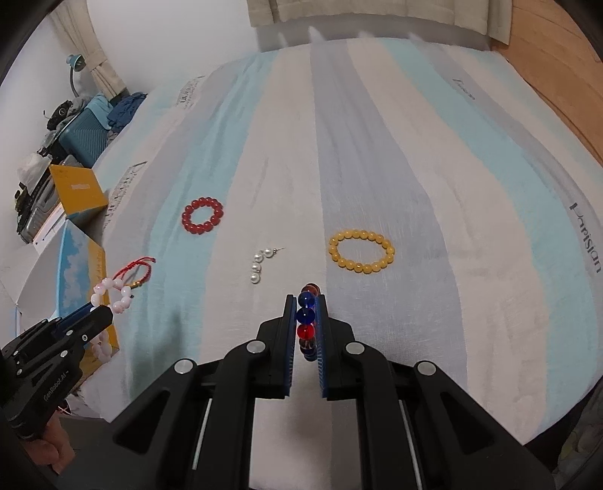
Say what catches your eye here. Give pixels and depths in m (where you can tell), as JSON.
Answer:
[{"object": "curtain", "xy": [101, 71]}, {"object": "striped bedsheet", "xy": [377, 158], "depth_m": 0.338}]

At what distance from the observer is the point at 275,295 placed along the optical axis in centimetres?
24.9

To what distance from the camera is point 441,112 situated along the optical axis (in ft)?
1.321

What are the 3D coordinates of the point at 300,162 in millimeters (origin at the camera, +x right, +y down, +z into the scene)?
(-12, -135, 360)

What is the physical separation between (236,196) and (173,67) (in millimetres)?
1111

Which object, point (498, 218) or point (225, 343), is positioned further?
point (498, 218)

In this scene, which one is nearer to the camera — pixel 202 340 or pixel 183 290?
pixel 202 340

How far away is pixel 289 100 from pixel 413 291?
524 mm

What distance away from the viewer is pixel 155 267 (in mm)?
294

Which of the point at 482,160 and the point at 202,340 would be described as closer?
the point at 202,340

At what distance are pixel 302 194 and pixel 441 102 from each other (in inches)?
18.27

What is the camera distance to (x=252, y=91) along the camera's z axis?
58.5 cm

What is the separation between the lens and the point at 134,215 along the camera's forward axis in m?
0.375

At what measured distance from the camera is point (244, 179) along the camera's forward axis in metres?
0.361

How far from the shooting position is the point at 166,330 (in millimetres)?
243

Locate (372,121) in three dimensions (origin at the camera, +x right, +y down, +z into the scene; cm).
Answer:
(12.6, -24.5, 40.0)

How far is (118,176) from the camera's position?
1.676ft

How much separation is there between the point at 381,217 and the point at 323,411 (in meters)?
0.231
